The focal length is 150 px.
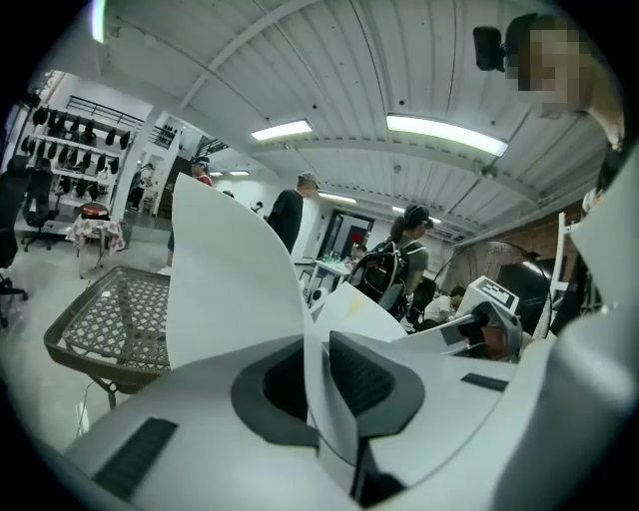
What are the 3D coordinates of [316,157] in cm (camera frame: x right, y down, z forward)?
(-14.3, -228.8, 307.6)

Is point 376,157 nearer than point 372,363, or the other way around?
point 372,363

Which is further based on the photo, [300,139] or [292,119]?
[300,139]

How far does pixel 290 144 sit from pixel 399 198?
9.666 ft

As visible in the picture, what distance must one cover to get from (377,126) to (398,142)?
401mm

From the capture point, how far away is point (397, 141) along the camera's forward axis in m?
1.765

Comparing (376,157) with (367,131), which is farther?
(376,157)

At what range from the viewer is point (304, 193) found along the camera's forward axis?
1518 millimetres

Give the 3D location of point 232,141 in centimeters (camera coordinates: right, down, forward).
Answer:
(-218.4, -281.8, 280.0)

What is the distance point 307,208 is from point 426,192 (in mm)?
3474

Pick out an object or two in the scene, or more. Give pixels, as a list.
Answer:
- tablecloth (98, 234)

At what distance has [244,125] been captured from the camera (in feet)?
7.681

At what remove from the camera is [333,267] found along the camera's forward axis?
252.3 cm

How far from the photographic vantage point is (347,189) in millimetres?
4202

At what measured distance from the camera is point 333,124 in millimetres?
1897

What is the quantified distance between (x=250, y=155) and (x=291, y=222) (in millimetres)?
3404

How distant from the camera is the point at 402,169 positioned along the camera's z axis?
238.2 centimetres

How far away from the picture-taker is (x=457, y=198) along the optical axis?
91.47 inches
